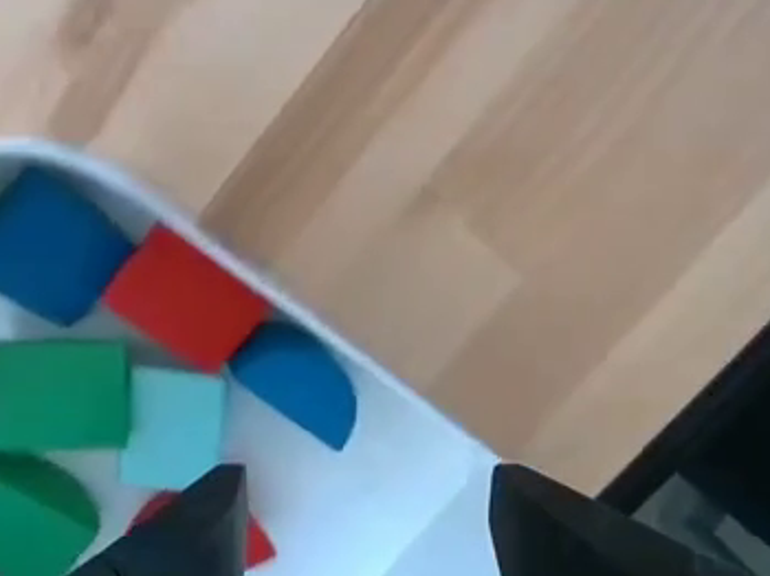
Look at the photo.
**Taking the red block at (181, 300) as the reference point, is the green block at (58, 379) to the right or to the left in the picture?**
left

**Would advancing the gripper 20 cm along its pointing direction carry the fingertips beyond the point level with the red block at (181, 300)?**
Yes

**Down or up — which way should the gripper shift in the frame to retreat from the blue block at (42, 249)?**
down

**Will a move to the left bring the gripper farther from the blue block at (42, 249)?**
No

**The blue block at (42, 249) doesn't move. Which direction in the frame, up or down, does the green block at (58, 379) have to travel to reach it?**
up

